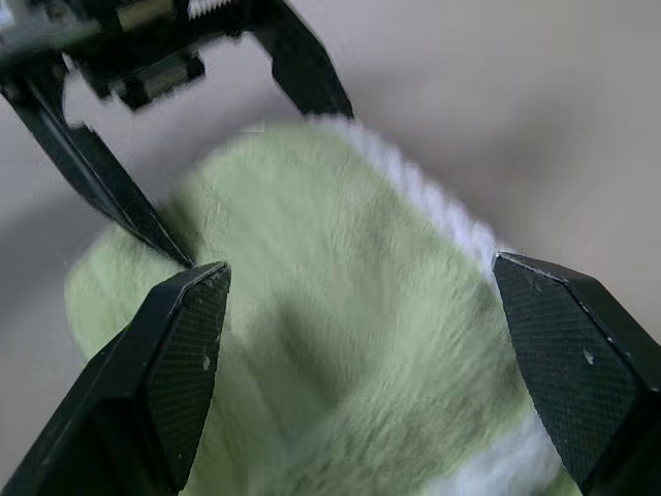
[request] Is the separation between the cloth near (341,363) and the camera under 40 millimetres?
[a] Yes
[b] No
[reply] b
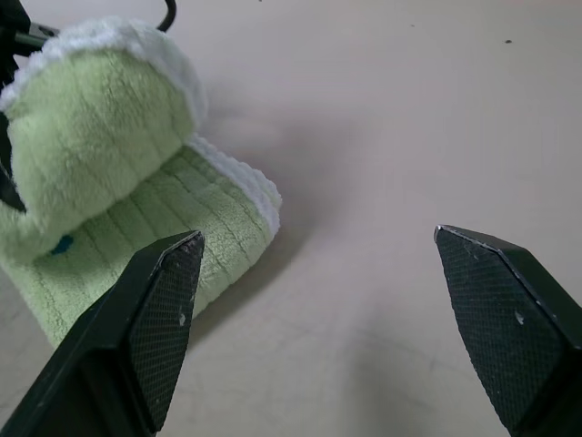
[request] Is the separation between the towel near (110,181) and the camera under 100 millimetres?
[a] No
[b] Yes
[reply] a
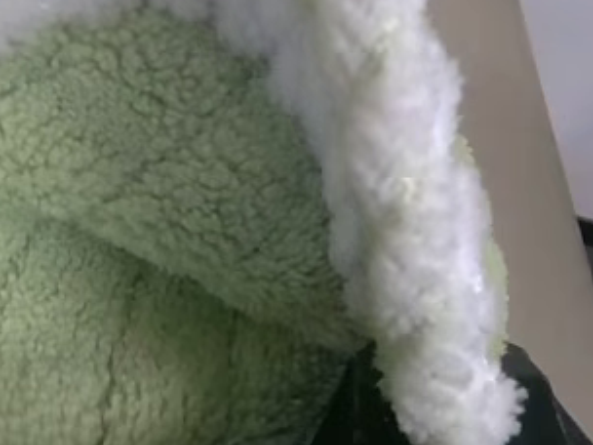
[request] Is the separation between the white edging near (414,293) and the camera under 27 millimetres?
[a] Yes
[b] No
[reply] b
